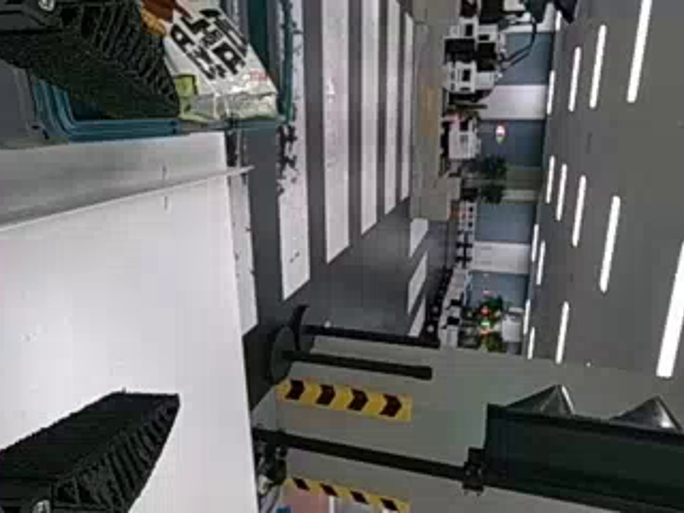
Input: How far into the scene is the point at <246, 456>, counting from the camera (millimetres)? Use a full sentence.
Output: The point at <246, 456> sits 801 mm from the camera.
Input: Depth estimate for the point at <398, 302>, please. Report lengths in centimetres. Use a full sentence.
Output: The distance from the camera to the point at <398, 302> is 643.0 cm.
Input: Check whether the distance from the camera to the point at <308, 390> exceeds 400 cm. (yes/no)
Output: no
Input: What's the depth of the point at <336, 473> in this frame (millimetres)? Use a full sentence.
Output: The camera is separated from the point at <336, 473> by 2755 mm.
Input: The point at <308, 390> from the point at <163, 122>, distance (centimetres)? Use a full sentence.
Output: In the real scene, the point at <308, 390> and the point at <163, 122> are separated by 252.9 cm, point to point.
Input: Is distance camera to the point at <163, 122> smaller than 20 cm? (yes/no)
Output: no
